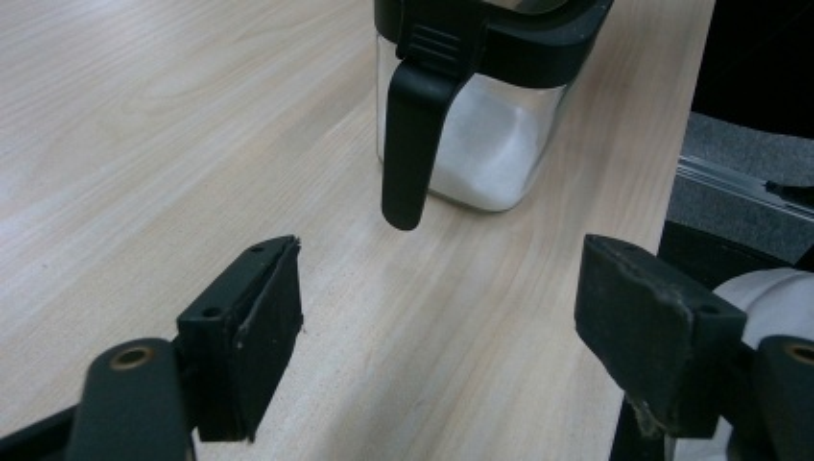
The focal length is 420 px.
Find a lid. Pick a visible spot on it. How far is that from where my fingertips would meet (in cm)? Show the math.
Where the fingertips would meet: at (442, 258), depth ~ 11.4 cm
Lid: at (521, 41), depth ~ 11.9 cm
Ahead = object depth - fingertip depth = 11.9 - 11.4 = 0.5 cm
Right of the fingertips ~ 2.3 cm
Down from the fingertips ~ -6.2 cm
Total distance = sqrt(ahead**2 + right**2 + down**2) = sqrt(0.5**2 + 2.3**2 + (-6.2)**2) = 6.6 cm
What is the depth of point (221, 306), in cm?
6.7
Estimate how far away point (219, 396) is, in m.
0.066
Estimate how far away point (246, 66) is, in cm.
24.5
